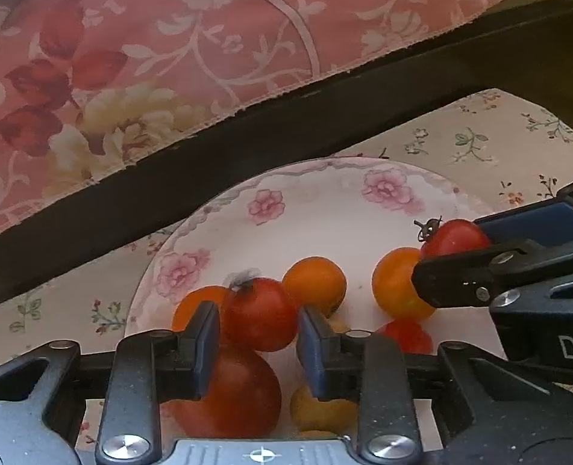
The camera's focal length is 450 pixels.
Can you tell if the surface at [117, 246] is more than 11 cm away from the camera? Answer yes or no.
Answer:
yes
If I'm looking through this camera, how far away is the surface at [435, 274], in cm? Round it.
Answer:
15
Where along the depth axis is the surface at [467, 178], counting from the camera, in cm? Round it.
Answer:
25
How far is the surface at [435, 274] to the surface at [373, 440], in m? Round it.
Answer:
0.09
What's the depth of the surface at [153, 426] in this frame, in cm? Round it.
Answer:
7
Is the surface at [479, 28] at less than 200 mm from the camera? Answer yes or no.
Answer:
no
